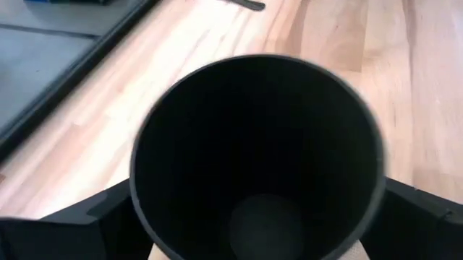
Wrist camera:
Give the depth of the dark cup @ (x=257, y=172) relative to the camera. Answer in inches. Number only.
Answer: 6.1
How far across, left or right, is the dark cup @ (x=257, y=172) from the jaws (inches)?
Answer: 0.2 to the right
